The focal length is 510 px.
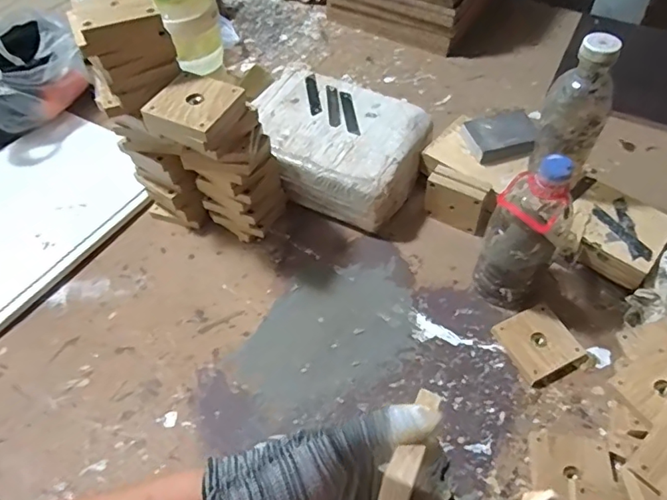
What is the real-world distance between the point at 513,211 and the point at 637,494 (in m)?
0.30

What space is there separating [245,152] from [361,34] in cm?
58.7

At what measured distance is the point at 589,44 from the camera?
1.792 ft

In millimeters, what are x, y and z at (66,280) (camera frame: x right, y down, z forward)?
(-366, 41, 714)

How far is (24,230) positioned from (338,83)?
20.18 inches

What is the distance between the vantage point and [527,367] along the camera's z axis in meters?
0.61

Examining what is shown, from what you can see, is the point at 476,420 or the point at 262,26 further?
the point at 262,26

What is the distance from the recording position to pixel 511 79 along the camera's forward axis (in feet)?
3.14

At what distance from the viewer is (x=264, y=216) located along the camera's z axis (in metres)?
0.74

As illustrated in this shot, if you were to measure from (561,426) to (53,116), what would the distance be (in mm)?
922

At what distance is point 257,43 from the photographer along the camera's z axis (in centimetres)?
105.8

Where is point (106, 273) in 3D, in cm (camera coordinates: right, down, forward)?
(-31.8, 3.3, 72.8)

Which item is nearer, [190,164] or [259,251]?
[190,164]

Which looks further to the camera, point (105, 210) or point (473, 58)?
point (473, 58)

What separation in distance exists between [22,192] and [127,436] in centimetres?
44.0

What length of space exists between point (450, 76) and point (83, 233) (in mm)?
703

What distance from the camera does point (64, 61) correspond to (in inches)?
34.05

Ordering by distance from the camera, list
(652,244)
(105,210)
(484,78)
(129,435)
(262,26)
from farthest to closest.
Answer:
1. (262,26)
2. (484,78)
3. (105,210)
4. (652,244)
5. (129,435)

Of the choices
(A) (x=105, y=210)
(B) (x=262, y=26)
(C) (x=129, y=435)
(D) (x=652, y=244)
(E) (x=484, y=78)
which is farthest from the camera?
(B) (x=262, y=26)

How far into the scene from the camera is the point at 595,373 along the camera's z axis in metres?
0.62

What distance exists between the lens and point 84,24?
52.8 centimetres

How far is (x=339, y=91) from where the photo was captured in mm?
798

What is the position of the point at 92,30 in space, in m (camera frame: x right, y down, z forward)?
(-0.248, -0.226, 0.525)
